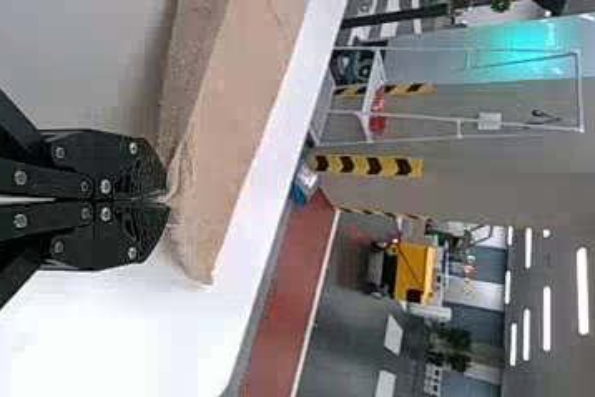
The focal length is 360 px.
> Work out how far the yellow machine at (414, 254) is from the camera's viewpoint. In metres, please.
4.472 metres
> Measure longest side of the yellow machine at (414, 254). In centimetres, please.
68.5 centimetres
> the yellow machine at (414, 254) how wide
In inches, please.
18.2 inches
